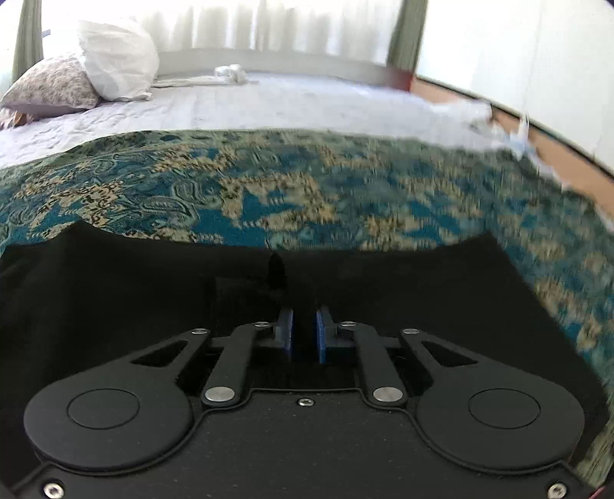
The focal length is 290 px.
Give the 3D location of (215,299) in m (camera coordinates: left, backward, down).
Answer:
(0.055, -0.165, 0.035)

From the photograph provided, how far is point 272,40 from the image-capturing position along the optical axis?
1.27 metres

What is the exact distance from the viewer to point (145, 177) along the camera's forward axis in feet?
1.00

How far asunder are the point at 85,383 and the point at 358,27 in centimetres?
186.0

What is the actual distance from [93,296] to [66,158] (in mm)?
351

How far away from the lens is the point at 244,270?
18.2 cm

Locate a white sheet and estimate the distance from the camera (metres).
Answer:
(269,104), 0.702 metres

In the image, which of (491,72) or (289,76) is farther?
(289,76)

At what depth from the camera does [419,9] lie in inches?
47.09

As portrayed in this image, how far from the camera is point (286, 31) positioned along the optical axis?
1.26 m

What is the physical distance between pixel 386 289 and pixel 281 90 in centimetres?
91.9

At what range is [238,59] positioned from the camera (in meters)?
1.28

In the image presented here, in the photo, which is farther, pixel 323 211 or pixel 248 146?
pixel 248 146

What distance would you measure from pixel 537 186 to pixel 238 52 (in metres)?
1.47

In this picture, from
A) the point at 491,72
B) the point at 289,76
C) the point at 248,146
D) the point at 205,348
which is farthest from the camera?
the point at 289,76

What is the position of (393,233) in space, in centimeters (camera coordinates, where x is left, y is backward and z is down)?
(-8.9, -27.9, -0.7)

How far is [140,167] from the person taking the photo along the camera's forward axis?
12.89 inches

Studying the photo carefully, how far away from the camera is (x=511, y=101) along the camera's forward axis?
875 millimetres
